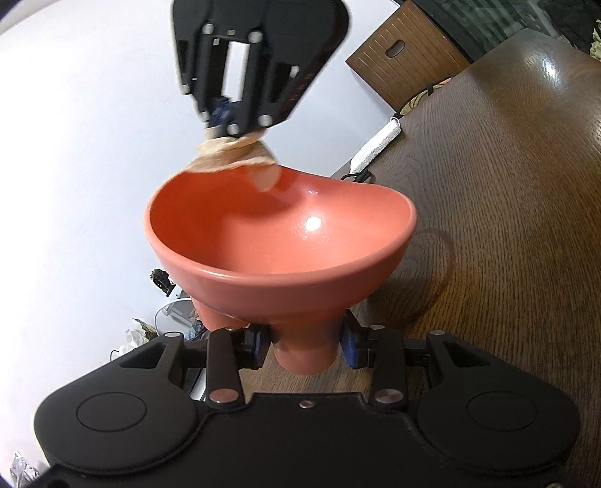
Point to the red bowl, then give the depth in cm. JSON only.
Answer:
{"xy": [278, 233], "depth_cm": 19.6}

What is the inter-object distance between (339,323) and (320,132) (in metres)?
1.08

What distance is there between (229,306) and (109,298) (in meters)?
0.71

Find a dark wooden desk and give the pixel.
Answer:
(506, 225)

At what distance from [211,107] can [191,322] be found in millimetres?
534

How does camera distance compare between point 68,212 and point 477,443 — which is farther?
point 68,212

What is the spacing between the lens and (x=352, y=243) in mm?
175

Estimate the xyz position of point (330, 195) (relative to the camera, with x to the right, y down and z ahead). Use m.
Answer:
(0.016, -0.038, 0.191)

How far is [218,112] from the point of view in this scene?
0.15 metres

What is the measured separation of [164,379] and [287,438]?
40 mm

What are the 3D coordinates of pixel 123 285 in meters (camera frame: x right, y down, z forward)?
(-0.490, 0.093, 0.624)

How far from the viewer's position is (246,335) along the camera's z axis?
0.359 ft

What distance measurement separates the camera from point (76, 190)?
59.0 centimetres

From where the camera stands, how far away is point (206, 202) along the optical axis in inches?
6.83

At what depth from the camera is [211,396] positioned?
0.06 metres

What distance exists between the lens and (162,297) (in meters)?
0.67

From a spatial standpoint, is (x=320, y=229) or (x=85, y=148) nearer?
(x=320, y=229)

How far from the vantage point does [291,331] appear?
0.389ft

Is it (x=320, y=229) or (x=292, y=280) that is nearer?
(x=292, y=280)
